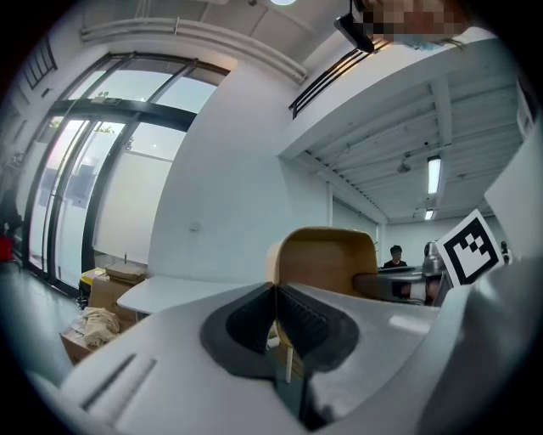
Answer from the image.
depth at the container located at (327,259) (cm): 16
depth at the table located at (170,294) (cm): 61
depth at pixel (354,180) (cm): 231
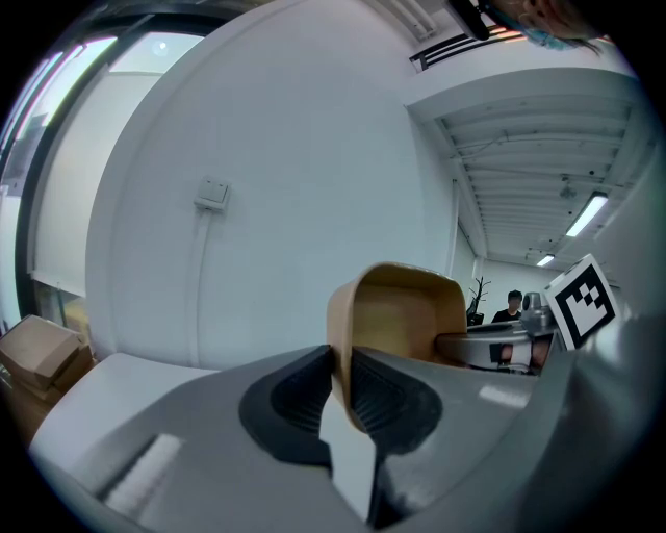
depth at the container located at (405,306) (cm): 15
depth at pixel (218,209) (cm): 34
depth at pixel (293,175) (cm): 46
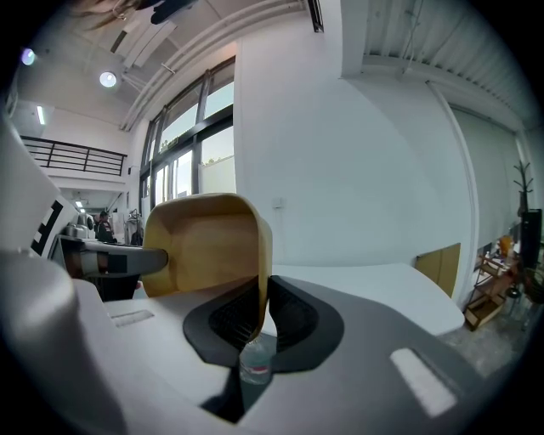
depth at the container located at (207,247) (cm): 14
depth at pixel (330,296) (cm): 7
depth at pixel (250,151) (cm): 107
